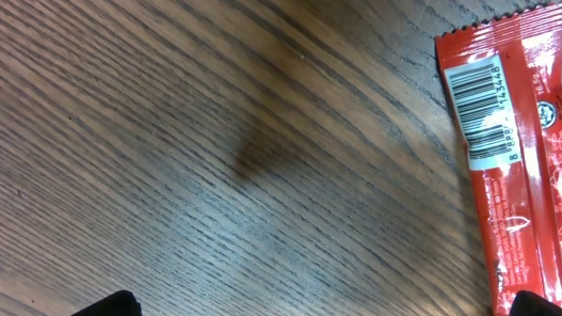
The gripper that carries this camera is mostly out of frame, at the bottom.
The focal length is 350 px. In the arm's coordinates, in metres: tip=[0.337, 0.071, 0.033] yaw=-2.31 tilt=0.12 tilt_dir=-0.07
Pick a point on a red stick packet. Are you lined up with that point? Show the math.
Red stick packet: at (501, 54)
Where the gripper would land: (325, 239)
Gap right in the picture ≈ 0.052 m
Gap up in the picture ≈ 0.066 m
Picture right, in the arm's axes = (cos(yaw), sin(yaw)) = (cos(-2.31), sin(-2.31)) = (-0.674, -0.739)
Picture up, in the arm's axes = (-sin(yaw), cos(yaw)) = (0.739, -0.674)
Move = gap right * picture right + gap up * picture up = 0.052 * (-0.674, -0.739) + 0.066 * (0.739, -0.674) = (0.014, -0.083) m
Goal = tip + move = (0.337, 0.071) + (0.014, -0.083) = (0.351, -0.012) m
Distance to move = sqrt(0.014^2 + (-0.083)^2) = 0.084 m
Lined up (within 0.02 m)? 0.084 >= 0.02, so no
